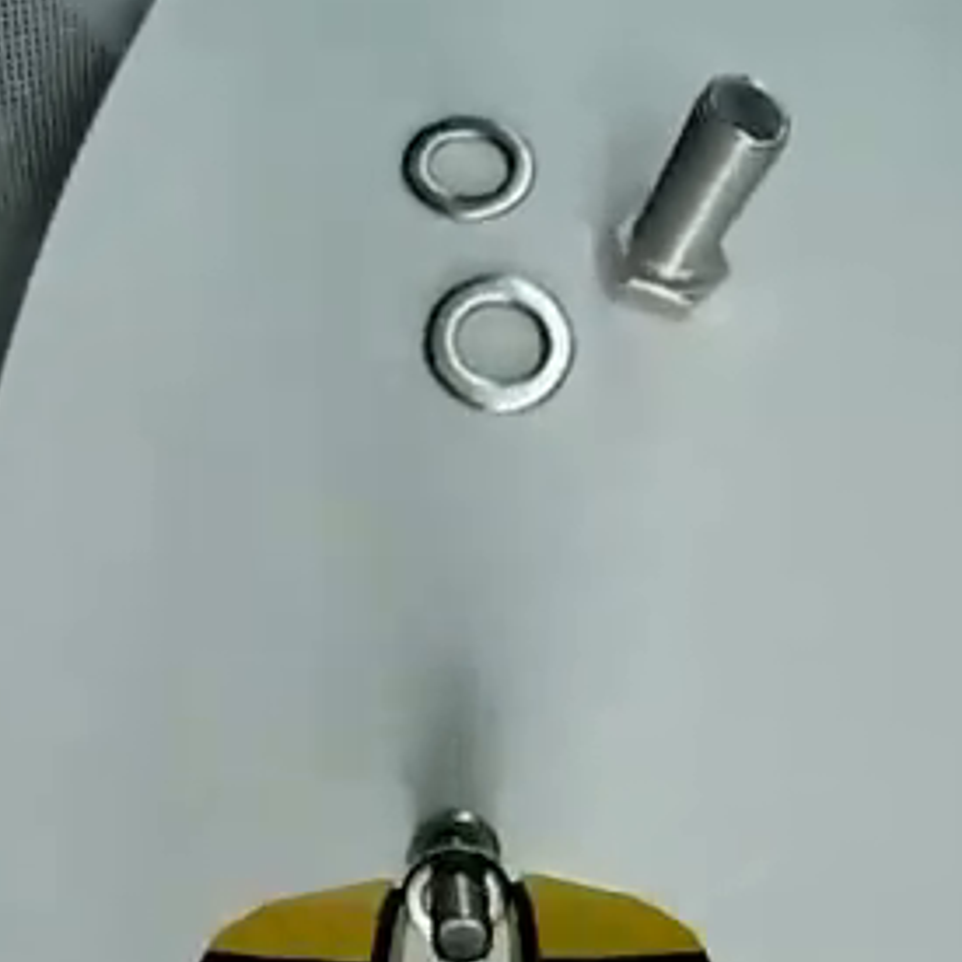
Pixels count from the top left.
Operator: What's the actual width across the small washer seen at 491,397?
Robot: ~3.5 cm.
